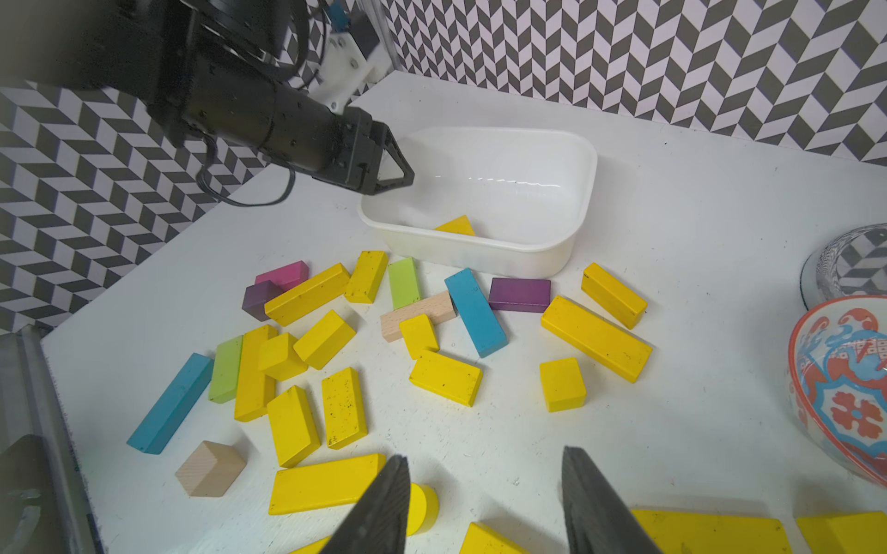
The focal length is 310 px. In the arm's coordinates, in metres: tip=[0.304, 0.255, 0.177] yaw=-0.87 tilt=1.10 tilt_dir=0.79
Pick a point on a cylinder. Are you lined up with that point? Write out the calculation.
Cylinder: at (425, 508)
Going straight down, the gripper lands at: (505, 504)
Gap right in the picture ≈ -0.054 m
Gap up in the picture ≈ -0.003 m
Picture right, in the arm's axes = (cos(yaw), sin(yaw)) = (cos(-0.87), sin(-0.87)) = (0.645, -0.764)
Picture up, in the arm's axes = (-sin(yaw), cos(yaw)) = (0.764, 0.645)
Move = gap right × picture right + gap up × picture up = -0.054 × (0.645, -0.764) + (-0.003) × (0.764, 0.645) = (-0.037, 0.039) m
New position = tip + move = (0.304, 0.255) + (-0.037, 0.039) = (0.267, 0.294) m
Distance to move = √((-0.037)² + 0.039²) = 0.054 m
Lined up (within 0.02 m)? 0.054 ≥ 0.02, so no
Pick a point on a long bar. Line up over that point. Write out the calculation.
Long bar: at (596, 338)
Going straight down, the gripper lands at: (505, 504)
Gap right in the picture ≈ 0.088 m
Gap up in the picture ≈ 0.112 m
Picture right, in the arm's axes = (cos(yaw), sin(yaw)) = (cos(-0.87), sin(-0.87)) = (0.645, -0.764)
Picture up, in the arm's axes = (-sin(yaw), cos(yaw)) = (0.764, 0.645)
Move = gap right × picture right + gap up × picture up = 0.088 × (0.645, -0.764) + 0.112 × (0.764, 0.645) = (0.142, 0.005) m
New position = tip + move = (0.304, 0.255) + (0.142, 0.005) = (0.446, 0.260) m
Distance to move = √(0.142² + 0.005²) = 0.142 m
Lined up to begin with (within 0.02 m)? 0.142 ≥ 0.02, so no
